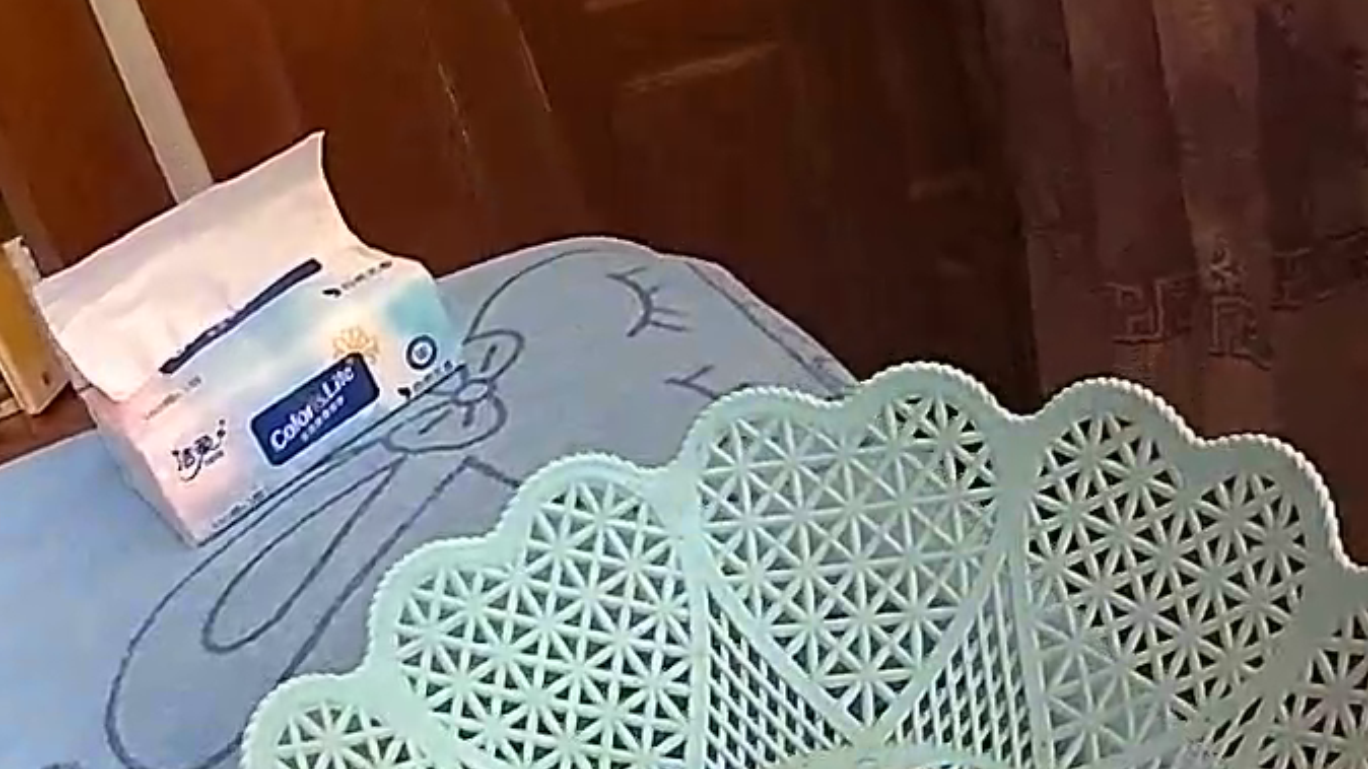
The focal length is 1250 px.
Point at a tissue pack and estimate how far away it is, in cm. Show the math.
Pixel: (230, 341)
Edges: (100, 425), (374, 248)
Apparent size = sqrt((374 - 100)^2 + (425 - 248)^2) = 326 px
True size: about 12.1 cm
Distance = focal length * true size / apparent size = 1250 * 12.1 / 326 = 46.4 cm
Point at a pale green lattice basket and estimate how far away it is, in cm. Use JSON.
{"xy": [1111, 617], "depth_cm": 22.6}
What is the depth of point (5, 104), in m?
0.991
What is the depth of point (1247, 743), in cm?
19.2
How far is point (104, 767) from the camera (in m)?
0.333
